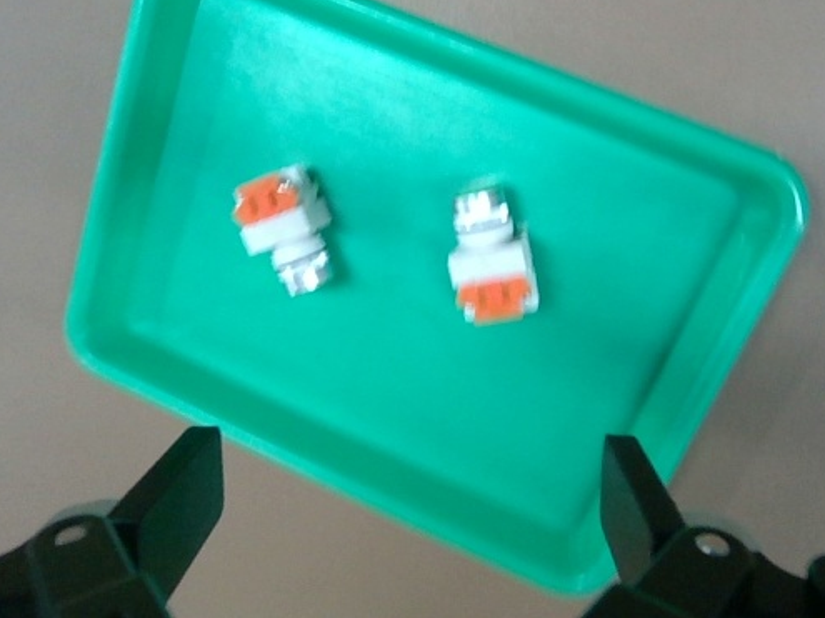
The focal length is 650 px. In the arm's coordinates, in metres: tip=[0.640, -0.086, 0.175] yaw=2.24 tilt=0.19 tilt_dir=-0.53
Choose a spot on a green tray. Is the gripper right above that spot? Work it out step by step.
Green tray: at (465, 428)
Going straight down, the gripper lands at: (488, 306)
Error right in the picture ≈ -0.018 m
Error up in the picture ≈ -0.081 m
Picture right, in the arm's axes = (cos(yaw), sin(yaw)) = (cos(2.24), sin(2.24)) = (-0.620, 0.784)
Picture up, in the arm's axes = (-sin(yaw), cos(yaw)) = (-0.784, -0.620)
Move = error right · picture right + error up · picture up = -0.018 · (-0.620, 0.784) + (-0.081) · (-0.784, -0.620) = (0.075, 0.036) m
Target = tip + move = (0.640, -0.086) + (0.075, 0.036) = (0.715, -0.050) m
Length of the move = √(0.075² + 0.036²) = 0.083 m
Lined up (within 0.02 m)? 0.083 ≥ 0.02, so no
